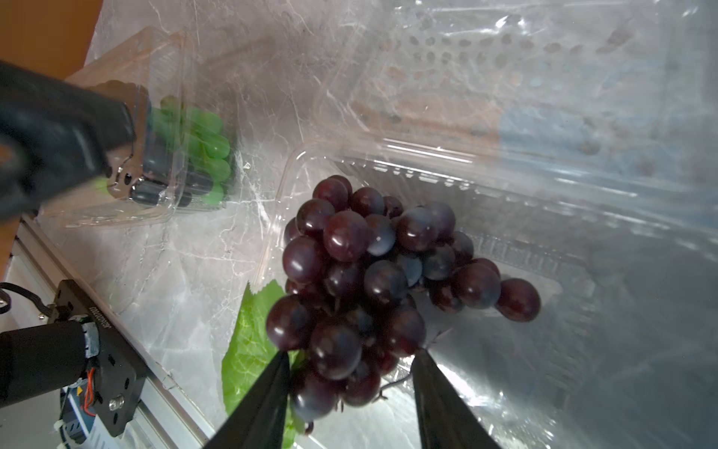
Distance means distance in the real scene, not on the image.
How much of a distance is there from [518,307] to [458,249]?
1.39 inches

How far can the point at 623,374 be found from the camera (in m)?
0.116

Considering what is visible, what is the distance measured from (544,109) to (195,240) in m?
0.288

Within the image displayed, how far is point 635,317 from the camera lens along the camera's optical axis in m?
0.116

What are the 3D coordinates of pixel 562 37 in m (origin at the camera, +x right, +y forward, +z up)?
(0.118, 0.140, 0.095)

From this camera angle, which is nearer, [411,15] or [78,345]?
[411,15]

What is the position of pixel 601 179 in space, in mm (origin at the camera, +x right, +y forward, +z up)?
(127, 127, 19)

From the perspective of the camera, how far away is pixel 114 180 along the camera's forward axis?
0.560 feet

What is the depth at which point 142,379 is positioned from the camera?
0.817 feet

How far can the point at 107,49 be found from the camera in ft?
1.201

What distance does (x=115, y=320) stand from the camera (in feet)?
0.925

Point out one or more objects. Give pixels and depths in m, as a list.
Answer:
- open box (583,330): 0.123 m

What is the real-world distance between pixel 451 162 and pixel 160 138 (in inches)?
7.65

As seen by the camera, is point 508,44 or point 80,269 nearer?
point 508,44

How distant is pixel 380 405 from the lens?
0.157 m

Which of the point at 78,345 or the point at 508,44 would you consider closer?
the point at 508,44

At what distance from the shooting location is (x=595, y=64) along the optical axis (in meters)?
0.133

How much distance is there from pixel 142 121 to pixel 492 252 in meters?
0.235
